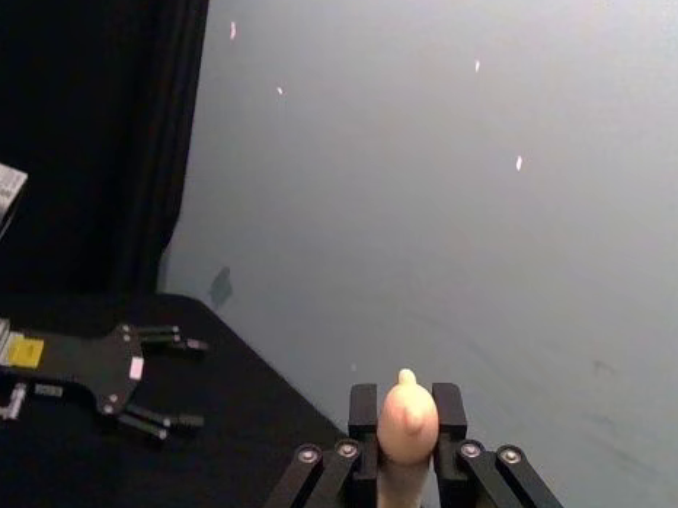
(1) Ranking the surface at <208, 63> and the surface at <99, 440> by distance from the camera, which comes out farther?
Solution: The surface at <208, 63>
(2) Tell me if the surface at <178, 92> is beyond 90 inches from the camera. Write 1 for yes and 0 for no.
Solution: 0
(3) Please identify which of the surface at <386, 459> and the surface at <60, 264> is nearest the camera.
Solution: The surface at <386, 459>
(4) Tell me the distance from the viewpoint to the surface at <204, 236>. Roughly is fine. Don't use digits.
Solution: Thirty-nine inches
